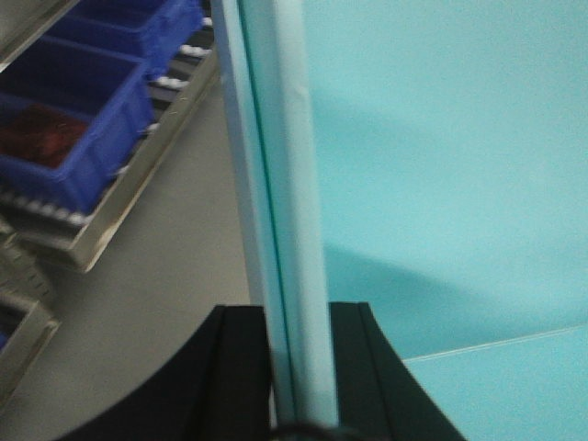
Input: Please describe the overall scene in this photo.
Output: A smooth, pale turquoise item fills much of the right side of the view, and a long upright fold or edge of it passes between the dark jaws of the gripper. On the left, blue containers rest beside a metallic frame that resembles a conveyor, and one of them holds something reddish-brown. A plain grey surface lies between the two areas, and the background is somewhat blurred.
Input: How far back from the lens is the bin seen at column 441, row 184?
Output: 0.210 m
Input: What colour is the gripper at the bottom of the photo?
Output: The gripper is black.
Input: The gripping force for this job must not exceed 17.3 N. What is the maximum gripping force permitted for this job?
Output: The maximum permitted gripping force is 17.3 N.
